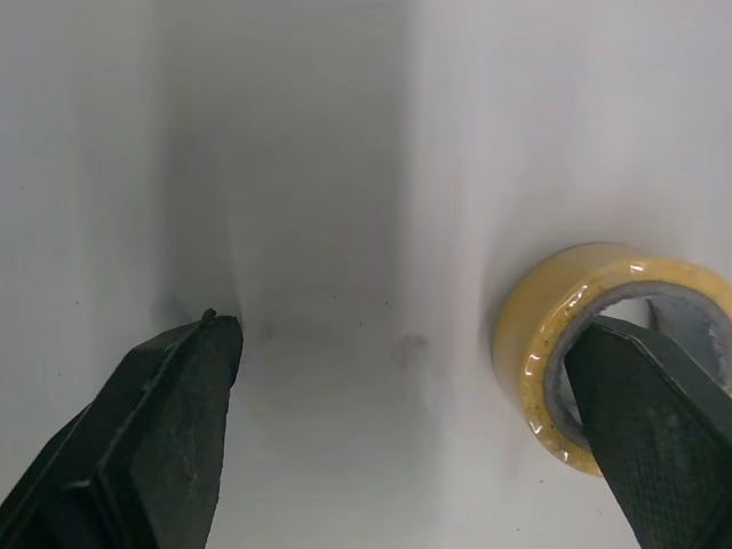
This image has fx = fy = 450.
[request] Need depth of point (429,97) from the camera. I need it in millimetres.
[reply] 88 millimetres from the camera.
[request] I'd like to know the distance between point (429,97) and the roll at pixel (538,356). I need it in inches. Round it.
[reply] I'd say 2 inches.
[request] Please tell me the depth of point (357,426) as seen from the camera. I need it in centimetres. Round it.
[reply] About 10 centimetres from the camera.
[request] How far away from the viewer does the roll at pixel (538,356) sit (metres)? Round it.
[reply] 0.08 metres.
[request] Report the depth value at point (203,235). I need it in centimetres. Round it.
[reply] About 9 centimetres from the camera.
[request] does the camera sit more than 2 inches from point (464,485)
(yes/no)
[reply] yes
